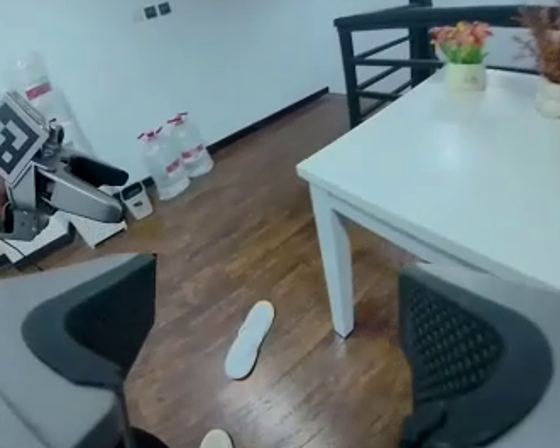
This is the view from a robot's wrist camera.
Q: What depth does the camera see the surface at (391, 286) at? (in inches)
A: The camera is 46.3 inches from the surface at (391, 286).
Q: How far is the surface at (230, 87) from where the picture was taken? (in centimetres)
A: 235.5 centimetres, roughly.
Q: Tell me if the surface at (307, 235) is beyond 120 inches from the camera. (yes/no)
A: no
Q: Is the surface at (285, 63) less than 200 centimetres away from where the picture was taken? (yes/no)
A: no
